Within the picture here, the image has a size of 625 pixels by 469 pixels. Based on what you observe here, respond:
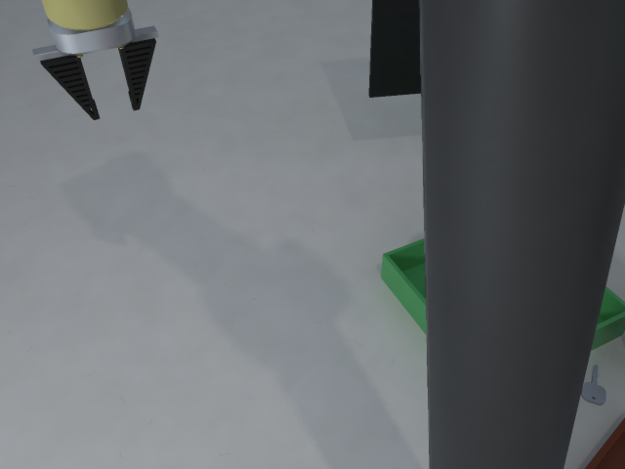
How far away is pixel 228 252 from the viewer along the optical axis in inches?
33.84

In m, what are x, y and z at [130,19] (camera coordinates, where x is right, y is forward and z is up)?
(-0.148, 0.459, 0.175)

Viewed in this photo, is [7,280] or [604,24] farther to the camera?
[7,280]

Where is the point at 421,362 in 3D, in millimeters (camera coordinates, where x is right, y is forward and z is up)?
(136, 704, -159)

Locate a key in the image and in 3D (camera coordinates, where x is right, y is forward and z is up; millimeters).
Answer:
(594,390), at (330, 662, -183)

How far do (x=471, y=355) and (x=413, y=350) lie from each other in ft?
1.619

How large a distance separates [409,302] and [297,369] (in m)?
0.173

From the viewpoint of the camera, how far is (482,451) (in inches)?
10.63

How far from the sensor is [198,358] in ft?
2.360

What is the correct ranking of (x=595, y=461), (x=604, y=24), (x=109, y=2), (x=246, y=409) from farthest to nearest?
(x=246, y=409), (x=595, y=461), (x=109, y=2), (x=604, y=24)

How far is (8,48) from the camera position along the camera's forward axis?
1.436m

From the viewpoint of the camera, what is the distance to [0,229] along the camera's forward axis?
918 mm

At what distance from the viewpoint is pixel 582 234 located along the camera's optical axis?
19.1cm

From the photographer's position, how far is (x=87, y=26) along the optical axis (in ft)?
1.422

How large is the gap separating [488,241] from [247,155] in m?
0.882

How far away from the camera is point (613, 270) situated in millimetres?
806

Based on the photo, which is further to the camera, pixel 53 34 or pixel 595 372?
pixel 595 372

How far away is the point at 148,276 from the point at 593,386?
1.988 ft
